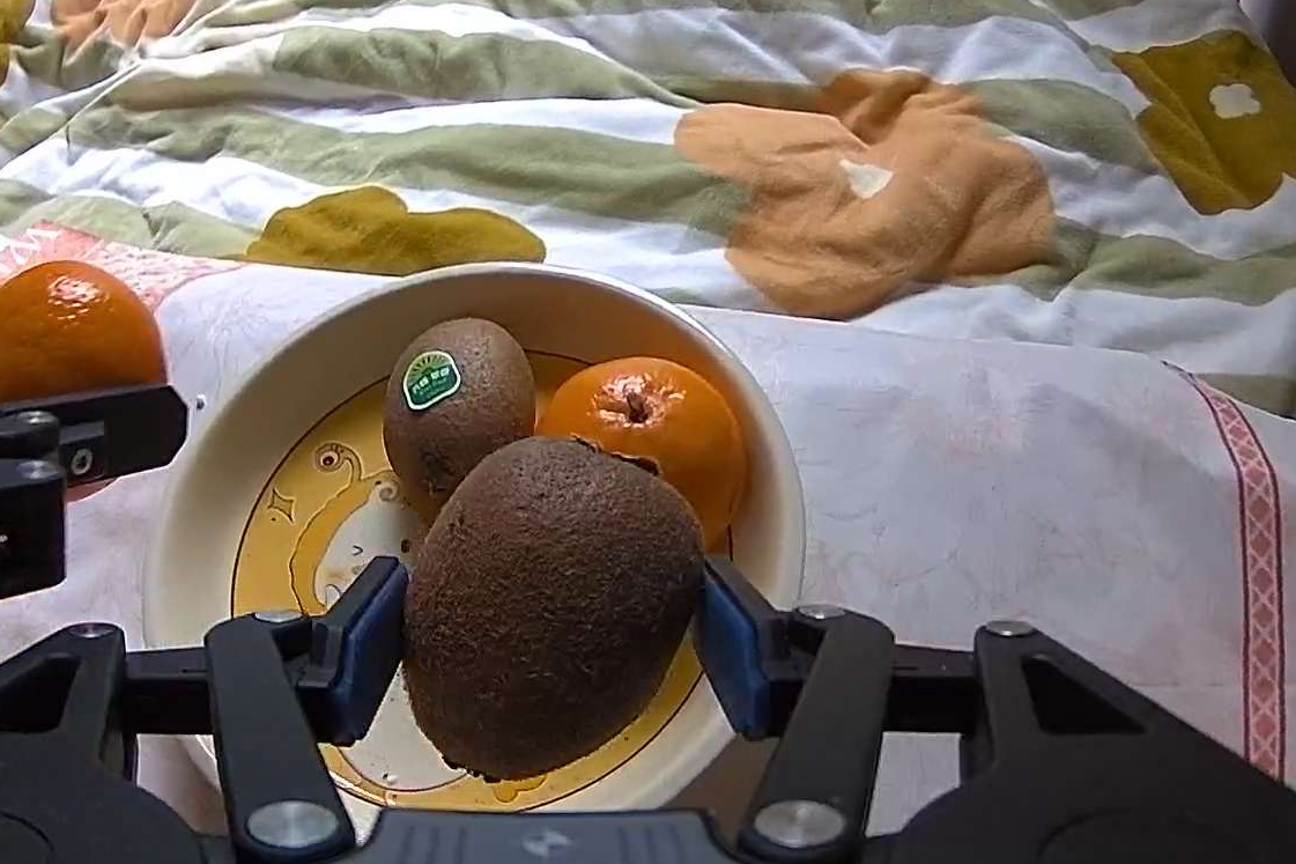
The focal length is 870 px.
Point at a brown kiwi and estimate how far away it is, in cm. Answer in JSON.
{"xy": [552, 596], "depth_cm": 11.8}
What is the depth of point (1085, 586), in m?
0.225
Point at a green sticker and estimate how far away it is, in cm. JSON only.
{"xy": [429, 376], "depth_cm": 26.3}
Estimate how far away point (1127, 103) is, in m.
0.570
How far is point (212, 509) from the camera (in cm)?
27.5
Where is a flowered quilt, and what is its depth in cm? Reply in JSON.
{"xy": [956, 89], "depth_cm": 60.5}
